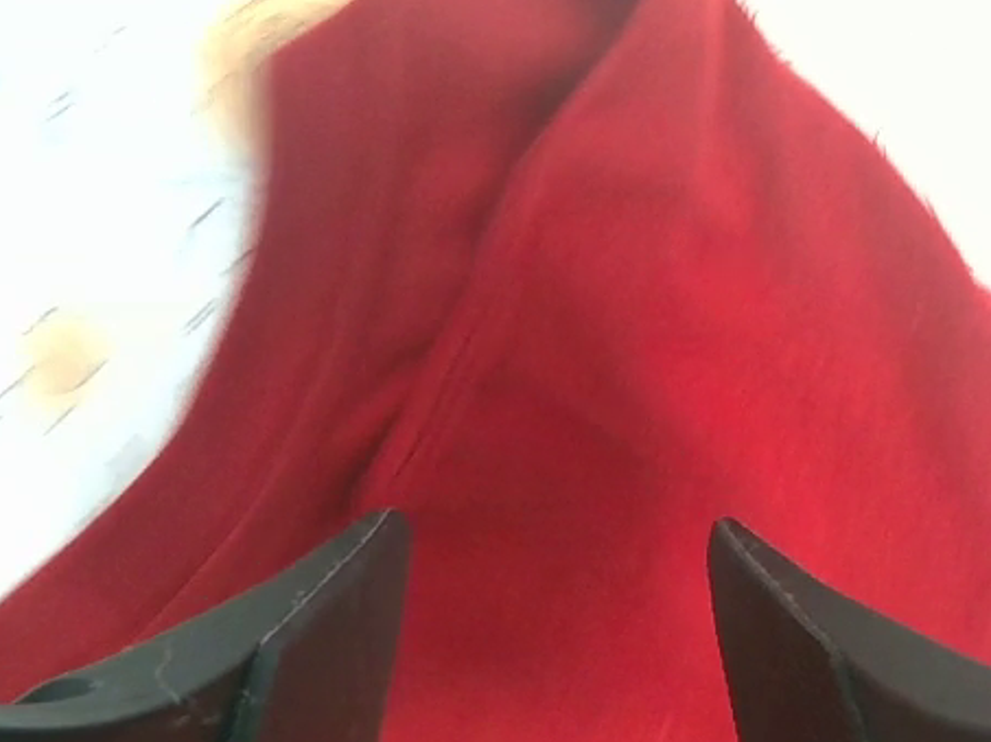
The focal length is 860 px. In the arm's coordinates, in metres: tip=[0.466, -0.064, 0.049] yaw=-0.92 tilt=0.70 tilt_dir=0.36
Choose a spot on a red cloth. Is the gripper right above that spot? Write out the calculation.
Red cloth: at (591, 294)
Going straight down, the gripper lands at: (527, 504)
Error right in the picture: about 0.011 m
Error up in the picture: about 0.041 m
Picture right, in the arm's axes = (cos(yaw), sin(yaw)) = (cos(-0.92), sin(-0.92)) = (0.606, -0.796)
Picture up, in the arm's axes = (-sin(yaw), cos(yaw)) = (0.796, 0.606)
Move = error right * picture right + error up * picture up = 0.011 * (0.606, -0.796) + 0.041 * (0.796, 0.606) = (0.039, 0.016) m
Goal = tip + move = (0.466, -0.064) + (0.039, 0.016) = (0.505, -0.048) m
Length of the move = sqrt(0.039^2 + 0.016^2) = 0.042 m
Lined up (within 0.02 m)? 0.042 >= 0.02, so no
